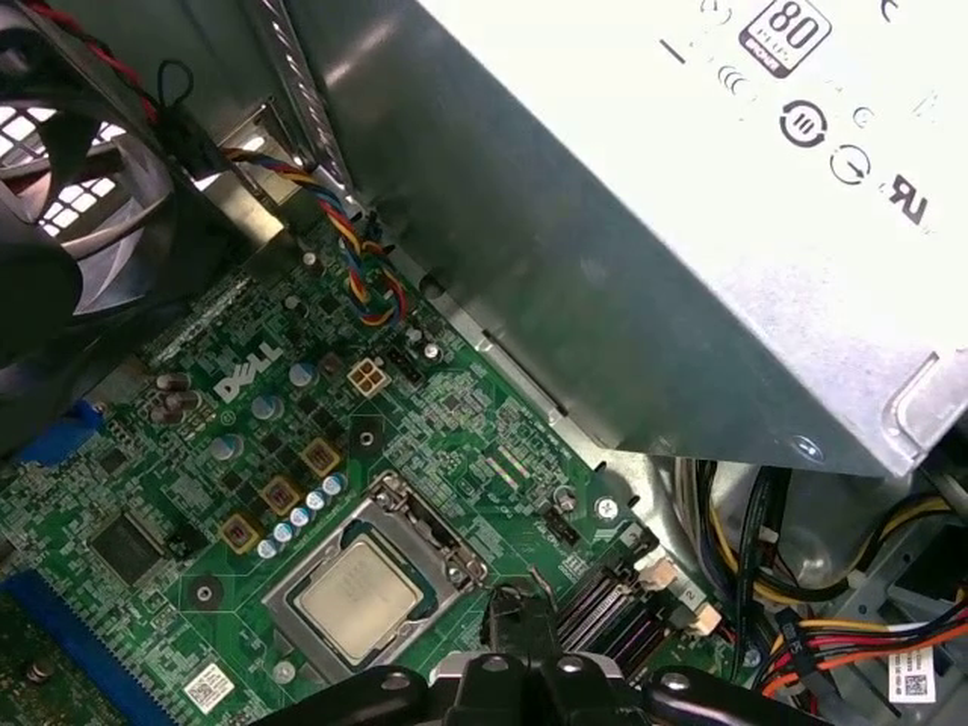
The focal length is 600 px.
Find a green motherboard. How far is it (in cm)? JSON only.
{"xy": [148, 530], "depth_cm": 20.5}
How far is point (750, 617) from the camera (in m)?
0.20
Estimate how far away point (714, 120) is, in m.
0.08
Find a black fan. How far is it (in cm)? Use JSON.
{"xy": [123, 283], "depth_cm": 15.5}
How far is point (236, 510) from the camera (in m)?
0.21
